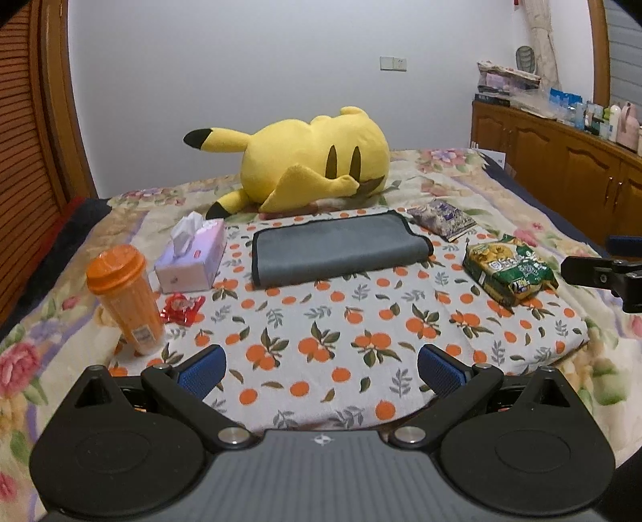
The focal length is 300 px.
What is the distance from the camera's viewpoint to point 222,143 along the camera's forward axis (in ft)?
2.125

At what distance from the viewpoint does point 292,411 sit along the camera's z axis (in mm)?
286

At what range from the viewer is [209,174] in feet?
5.491

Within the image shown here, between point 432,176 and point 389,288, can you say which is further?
point 432,176

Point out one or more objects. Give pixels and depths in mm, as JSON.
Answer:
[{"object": "orange bottle", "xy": [124, 297], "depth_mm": 291}, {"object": "green snack bag", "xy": [510, 269], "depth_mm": 403}, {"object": "orange-print cloth", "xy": [361, 321], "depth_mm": 393}, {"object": "grey towel", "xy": [341, 249], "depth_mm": 509}, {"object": "tissue box", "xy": [193, 257], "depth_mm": 438}, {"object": "yellow Pikachu plush", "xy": [313, 161], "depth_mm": 685}]

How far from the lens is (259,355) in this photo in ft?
1.160

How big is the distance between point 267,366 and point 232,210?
20.67 inches

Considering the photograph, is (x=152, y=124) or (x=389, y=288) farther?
(x=152, y=124)

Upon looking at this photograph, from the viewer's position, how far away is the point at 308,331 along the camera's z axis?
1.257ft

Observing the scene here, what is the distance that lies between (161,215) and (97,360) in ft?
1.774

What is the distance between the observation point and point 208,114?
4.778 feet

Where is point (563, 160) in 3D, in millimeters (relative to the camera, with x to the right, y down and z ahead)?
(1168, -578, 1026)

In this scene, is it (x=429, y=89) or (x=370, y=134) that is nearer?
(x=370, y=134)

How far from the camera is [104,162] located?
56.46 inches

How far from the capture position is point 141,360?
34.2cm

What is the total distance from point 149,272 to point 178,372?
539 millimetres

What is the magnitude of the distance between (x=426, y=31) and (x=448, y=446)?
6.948 ft

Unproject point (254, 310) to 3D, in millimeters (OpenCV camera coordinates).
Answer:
(-100, 46, 421)
